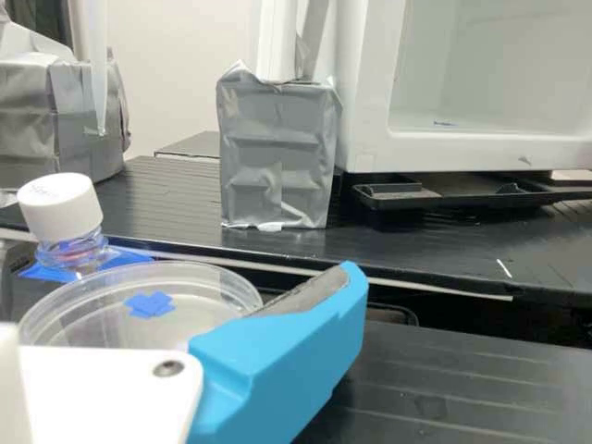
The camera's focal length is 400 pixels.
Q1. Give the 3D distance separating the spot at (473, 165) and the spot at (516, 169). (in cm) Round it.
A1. 6

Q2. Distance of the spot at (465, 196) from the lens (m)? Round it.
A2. 0.35

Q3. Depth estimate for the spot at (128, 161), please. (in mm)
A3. 517

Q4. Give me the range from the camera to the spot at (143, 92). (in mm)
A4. 1201

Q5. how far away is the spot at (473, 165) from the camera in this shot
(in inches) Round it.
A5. 16

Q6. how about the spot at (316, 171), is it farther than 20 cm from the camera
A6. yes

